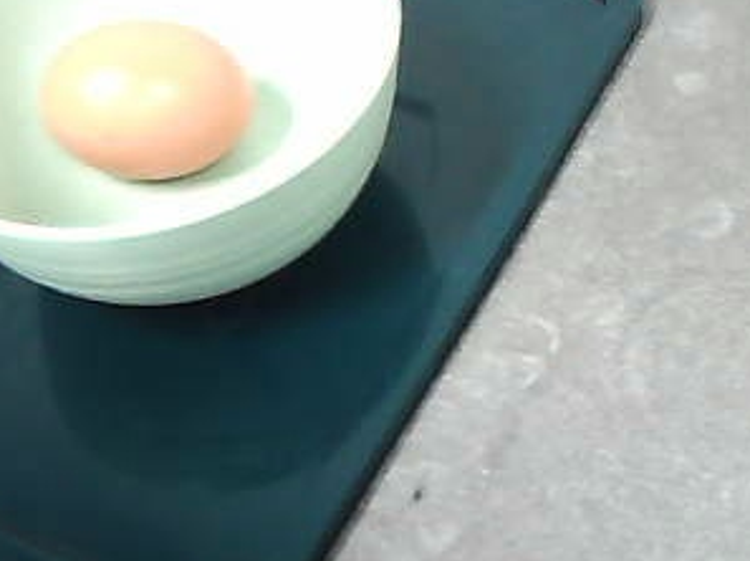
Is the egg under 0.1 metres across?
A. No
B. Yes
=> B.
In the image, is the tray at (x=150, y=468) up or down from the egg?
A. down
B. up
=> A.
